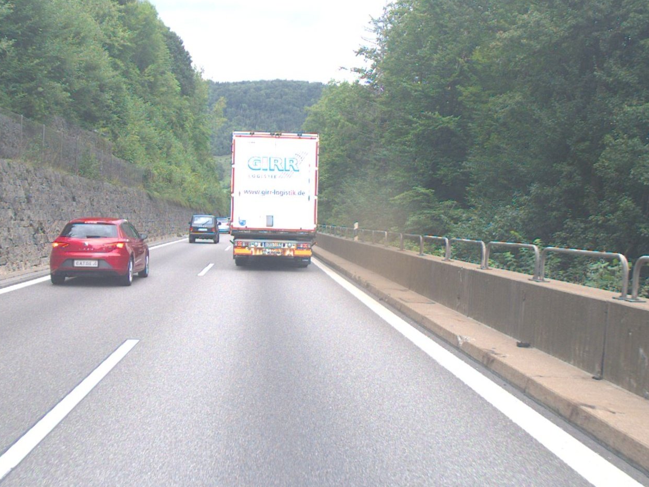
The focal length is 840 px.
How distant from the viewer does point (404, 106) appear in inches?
2097

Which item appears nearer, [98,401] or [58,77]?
[98,401]

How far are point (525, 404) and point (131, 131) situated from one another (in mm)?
50737

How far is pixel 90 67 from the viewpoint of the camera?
37753 millimetres

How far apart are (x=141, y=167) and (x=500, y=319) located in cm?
4242

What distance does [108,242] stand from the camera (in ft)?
55.3

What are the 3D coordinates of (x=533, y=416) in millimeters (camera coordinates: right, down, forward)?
(1673, 1316, 6847)

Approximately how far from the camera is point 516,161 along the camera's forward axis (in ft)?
99.9

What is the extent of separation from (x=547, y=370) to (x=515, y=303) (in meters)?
2.76

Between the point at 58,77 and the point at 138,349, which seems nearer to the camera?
the point at 138,349

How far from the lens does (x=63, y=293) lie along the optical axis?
53.6 feet

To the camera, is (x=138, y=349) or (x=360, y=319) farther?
(x=360, y=319)

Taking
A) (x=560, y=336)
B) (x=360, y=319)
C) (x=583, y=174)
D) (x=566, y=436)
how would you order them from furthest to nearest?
(x=583, y=174)
(x=360, y=319)
(x=560, y=336)
(x=566, y=436)

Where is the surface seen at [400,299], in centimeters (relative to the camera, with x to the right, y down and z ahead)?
(136, 96, 1524)

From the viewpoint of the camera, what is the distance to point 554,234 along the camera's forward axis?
2688 centimetres

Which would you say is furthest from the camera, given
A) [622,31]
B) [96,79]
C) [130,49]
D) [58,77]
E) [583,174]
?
[130,49]

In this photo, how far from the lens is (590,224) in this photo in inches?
935

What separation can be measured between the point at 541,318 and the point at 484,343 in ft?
2.29

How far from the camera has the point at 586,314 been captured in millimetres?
8445

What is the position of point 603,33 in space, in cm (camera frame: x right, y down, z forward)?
(767, -554, 2338)

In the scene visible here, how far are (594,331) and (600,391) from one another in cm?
118

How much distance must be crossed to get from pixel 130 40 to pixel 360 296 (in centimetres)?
6273

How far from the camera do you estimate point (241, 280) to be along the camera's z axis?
2107cm
